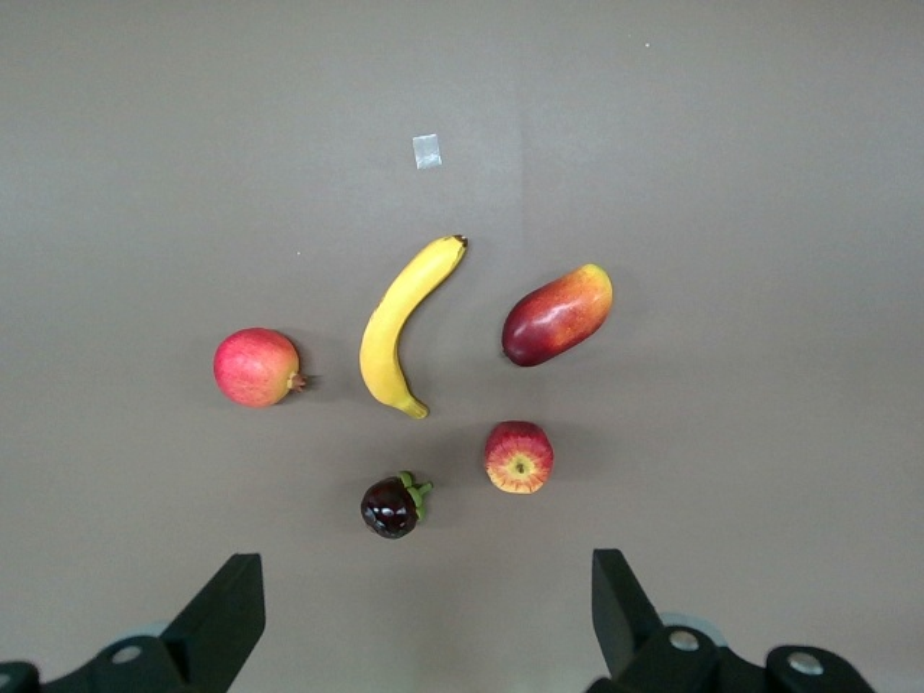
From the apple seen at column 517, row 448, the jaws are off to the left as seen in the photo.
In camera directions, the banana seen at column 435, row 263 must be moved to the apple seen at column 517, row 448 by 0.08m right, 0.18m down and 0.01m forward.
